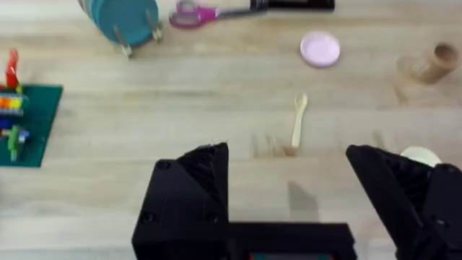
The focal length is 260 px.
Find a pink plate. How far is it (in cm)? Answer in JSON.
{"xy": [320, 49], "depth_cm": 53.2}
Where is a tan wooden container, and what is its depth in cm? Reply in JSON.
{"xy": [435, 61], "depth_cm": 46.6}
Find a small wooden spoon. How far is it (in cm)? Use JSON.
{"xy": [299, 120], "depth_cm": 48.0}
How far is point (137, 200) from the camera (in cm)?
43.1
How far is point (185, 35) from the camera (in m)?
0.549
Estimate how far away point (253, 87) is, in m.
0.505
